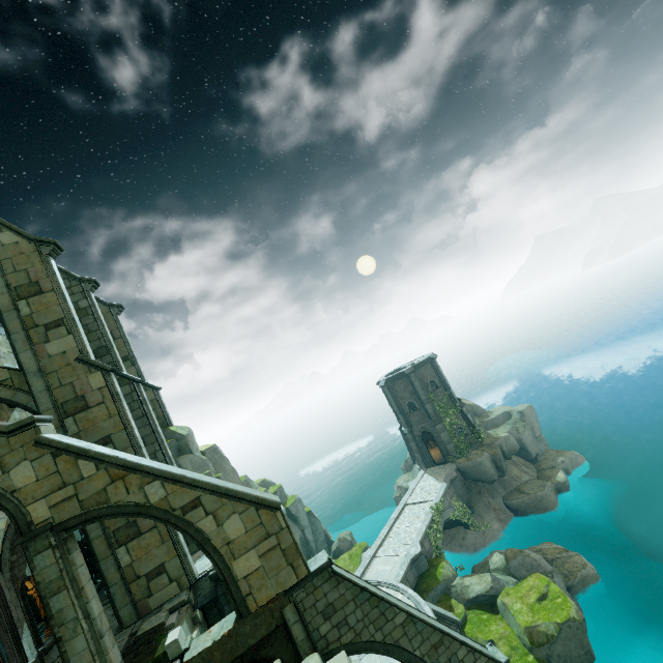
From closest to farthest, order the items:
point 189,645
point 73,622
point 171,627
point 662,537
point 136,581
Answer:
point 73,622 < point 189,645 < point 171,627 < point 136,581 < point 662,537

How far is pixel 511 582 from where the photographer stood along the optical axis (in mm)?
19875

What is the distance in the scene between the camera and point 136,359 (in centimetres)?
2222

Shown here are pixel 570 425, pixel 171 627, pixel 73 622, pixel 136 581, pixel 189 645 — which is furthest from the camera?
pixel 570 425

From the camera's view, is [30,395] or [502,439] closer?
[30,395]

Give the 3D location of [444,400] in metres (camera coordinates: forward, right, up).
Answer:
(33.22, 11.37, -6.90)

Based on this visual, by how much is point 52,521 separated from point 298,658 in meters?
7.99

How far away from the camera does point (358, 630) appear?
10219 mm

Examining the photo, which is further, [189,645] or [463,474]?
[463,474]

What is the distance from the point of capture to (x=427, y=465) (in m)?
33.6

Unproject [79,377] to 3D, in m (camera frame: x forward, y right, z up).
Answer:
(13.63, -10.37, -1.90)

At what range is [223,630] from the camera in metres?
9.50

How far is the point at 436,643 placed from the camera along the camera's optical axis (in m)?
10.7

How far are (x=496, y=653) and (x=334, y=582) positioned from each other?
6.54 meters

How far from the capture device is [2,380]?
42.6 feet

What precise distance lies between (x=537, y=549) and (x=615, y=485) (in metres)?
15.6

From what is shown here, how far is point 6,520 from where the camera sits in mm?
13133

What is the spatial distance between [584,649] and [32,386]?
26.6 m

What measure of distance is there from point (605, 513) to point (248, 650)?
33307 mm

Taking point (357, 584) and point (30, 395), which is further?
point (30, 395)

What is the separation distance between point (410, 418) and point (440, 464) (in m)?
5.28

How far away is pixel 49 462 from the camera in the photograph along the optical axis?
9312 millimetres

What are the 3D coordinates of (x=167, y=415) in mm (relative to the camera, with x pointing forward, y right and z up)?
(21828, -10812, -5559)
